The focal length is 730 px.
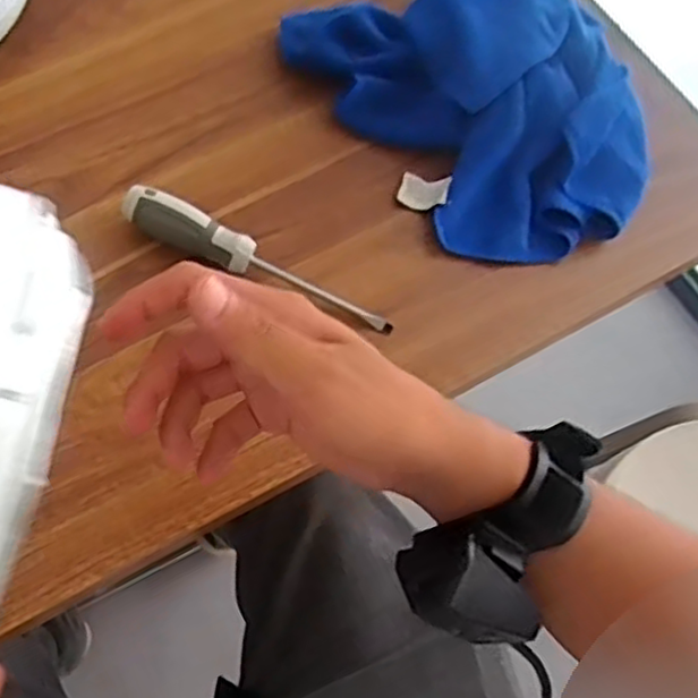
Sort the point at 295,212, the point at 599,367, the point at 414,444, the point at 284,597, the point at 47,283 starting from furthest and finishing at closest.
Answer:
the point at 599,367 → the point at 284,597 → the point at 295,212 → the point at 414,444 → the point at 47,283

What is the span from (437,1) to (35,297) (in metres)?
0.425

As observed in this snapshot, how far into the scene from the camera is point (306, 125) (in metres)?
0.548

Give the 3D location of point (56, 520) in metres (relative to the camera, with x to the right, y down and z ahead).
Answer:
(-0.168, 0.097, 0.381)

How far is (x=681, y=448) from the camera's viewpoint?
34.05 inches

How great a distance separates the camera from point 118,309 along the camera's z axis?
28.6cm

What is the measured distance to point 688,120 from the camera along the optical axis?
24.51 inches

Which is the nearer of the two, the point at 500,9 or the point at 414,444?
the point at 414,444

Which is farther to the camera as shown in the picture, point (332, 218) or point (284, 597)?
point (284, 597)

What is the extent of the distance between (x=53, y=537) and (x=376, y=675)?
0.281m

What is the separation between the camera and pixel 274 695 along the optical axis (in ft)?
1.899

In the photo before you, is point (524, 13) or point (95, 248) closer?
point (95, 248)

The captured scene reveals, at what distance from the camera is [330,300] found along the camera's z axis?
48.3 cm

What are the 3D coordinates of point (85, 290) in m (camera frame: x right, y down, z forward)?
(-0.085, -0.019, 0.224)

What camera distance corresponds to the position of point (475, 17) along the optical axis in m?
0.544

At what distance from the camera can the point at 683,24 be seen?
161.2 centimetres

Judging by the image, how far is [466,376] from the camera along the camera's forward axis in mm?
489

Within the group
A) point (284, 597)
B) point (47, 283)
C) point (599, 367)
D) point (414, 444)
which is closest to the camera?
point (47, 283)

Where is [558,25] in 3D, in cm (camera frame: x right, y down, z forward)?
(11.8, -19.9, 55.9)

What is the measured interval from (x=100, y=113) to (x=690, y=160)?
0.405 meters

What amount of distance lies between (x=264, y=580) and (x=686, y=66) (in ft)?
4.566

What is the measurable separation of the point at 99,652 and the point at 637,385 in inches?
43.50

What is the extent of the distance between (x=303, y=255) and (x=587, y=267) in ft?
0.620
